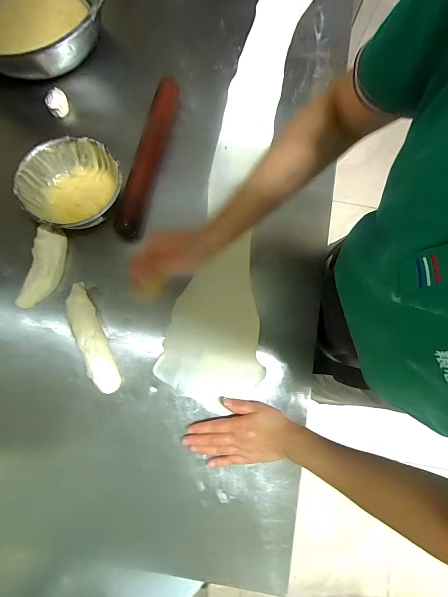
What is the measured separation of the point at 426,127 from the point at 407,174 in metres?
0.032

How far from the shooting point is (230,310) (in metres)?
0.506

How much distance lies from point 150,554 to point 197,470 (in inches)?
6.59

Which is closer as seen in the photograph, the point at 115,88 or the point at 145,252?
the point at 145,252

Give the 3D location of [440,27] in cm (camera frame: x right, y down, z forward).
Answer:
(14.6, -18.3, 18.8)

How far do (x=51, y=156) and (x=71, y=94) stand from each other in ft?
0.732

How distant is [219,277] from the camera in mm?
498

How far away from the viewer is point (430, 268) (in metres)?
0.183

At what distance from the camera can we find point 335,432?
783mm

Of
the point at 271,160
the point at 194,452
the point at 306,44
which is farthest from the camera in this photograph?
the point at 306,44

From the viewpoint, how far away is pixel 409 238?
0.202 metres

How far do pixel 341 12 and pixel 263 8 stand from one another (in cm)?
17.2

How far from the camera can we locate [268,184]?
13.58 inches

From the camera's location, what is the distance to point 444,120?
0.608 ft

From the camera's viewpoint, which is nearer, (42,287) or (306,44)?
(42,287)

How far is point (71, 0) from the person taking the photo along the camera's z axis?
0.595 m

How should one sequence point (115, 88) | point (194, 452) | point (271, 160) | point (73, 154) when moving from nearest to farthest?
point (271, 160) → point (194, 452) → point (73, 154) → point (115, 88)

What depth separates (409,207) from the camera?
21.3 cm

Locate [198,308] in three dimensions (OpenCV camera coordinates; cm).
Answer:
(-4.5, 1.8, 49.3)

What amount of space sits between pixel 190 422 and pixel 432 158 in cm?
44.7

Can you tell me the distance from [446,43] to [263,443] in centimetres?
46.4

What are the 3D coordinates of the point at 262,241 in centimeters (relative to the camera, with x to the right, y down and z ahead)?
(7.9, -11.8, 57.3)

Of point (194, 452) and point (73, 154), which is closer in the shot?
point (194, 452)
